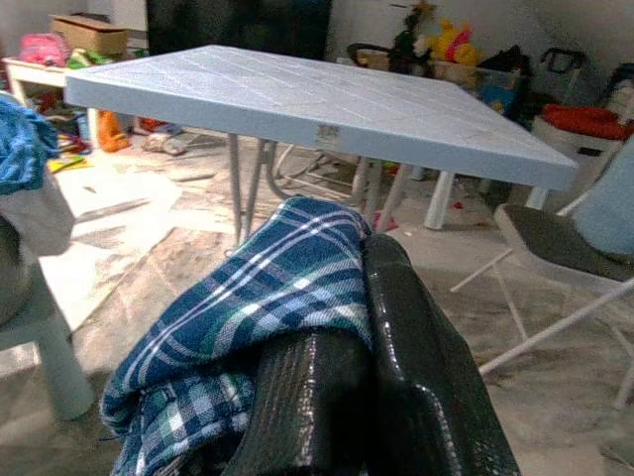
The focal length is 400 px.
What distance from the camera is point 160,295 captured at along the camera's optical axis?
126.1 cm

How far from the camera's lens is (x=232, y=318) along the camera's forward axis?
6.6 centimetres

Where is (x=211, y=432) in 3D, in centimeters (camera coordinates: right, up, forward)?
(-1.8, -3.3, 6.8)

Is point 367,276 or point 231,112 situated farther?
point 231,112

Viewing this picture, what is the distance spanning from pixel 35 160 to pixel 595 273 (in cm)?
119.8

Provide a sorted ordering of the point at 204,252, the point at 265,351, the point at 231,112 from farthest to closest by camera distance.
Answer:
1. the point at 204,252
2. the point at 231,112
3. the point at 265,351

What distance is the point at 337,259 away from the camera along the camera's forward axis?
2.92 inches

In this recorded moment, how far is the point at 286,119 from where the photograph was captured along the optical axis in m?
0.573

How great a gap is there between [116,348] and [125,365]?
3.720 ft

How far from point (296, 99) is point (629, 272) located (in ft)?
3.132

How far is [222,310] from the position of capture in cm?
6.9

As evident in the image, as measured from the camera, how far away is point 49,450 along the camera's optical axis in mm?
843

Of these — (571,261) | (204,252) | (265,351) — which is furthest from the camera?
(204,252)

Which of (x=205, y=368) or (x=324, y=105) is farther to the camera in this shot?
(x=324, y=105)

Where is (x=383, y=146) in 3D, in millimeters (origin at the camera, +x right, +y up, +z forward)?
(101, 133, 592)

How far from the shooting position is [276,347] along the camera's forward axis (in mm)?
61

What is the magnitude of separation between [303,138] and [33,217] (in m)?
0.484

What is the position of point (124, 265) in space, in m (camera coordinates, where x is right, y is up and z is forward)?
(-0.650, -0.098, 1.359)

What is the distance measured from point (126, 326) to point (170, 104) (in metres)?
0.783

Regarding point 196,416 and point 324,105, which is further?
point 324,105

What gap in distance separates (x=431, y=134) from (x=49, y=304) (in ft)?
2.638

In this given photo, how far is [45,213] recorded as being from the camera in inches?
27.21

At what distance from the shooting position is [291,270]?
7.1 cm
